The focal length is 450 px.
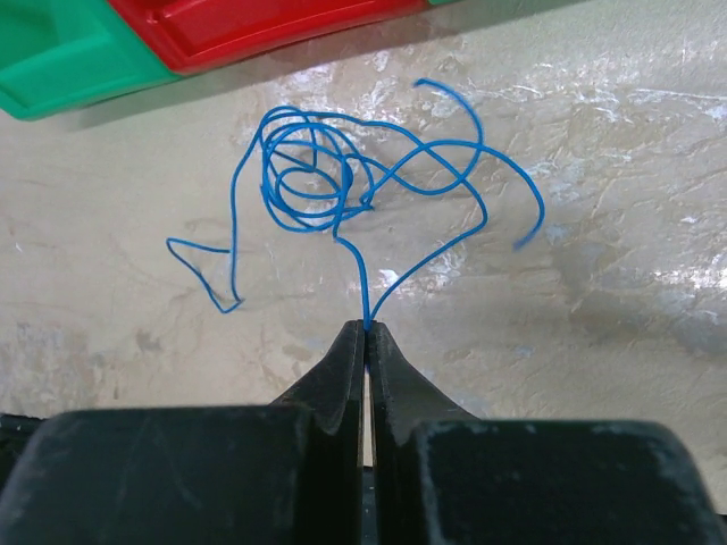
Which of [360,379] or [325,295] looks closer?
[360,379]

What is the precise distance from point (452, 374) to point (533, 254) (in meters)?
0.069

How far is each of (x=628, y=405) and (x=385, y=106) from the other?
167 millimetres

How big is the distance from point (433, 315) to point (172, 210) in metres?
0.166

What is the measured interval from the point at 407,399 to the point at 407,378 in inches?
0.45

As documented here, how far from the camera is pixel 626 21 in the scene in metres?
0.159

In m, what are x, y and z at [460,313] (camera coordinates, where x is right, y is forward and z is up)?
(0.041, 0.208, -0.016)

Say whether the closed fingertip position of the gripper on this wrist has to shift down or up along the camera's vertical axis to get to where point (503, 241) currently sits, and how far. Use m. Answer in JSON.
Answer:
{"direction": "up", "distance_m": 0.034}

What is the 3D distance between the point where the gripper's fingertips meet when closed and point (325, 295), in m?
0.089

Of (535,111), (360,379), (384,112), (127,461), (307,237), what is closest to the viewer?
(127,461)

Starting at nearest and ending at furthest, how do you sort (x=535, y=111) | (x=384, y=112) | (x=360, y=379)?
(x=360, y=379), (x=535, y=111), (x=384, y=112)

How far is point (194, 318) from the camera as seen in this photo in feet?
0.903

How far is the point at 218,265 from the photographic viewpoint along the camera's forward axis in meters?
0.258

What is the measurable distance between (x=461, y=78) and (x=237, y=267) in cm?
15.3

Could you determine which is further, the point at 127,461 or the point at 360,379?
the point at 360,379

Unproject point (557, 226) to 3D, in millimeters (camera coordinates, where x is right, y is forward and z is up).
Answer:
(76, 183, 22)

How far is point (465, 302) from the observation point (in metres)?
0.206

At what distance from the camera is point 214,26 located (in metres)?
0.180

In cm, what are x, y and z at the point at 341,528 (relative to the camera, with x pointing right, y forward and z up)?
(-0.5, 6.5, -3.7)

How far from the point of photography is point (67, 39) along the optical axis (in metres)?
0.260

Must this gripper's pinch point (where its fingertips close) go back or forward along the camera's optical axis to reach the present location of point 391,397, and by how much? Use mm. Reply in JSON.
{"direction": "back", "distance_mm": 67}

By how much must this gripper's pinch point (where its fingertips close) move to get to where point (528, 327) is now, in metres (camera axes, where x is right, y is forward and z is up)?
(0.070, 0.048, -0.003)

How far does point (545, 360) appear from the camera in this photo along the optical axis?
7.77 inches

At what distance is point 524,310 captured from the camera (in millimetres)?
196

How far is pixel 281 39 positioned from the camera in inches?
7.16

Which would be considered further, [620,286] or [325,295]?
[325,295]

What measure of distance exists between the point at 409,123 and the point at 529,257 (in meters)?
0.079
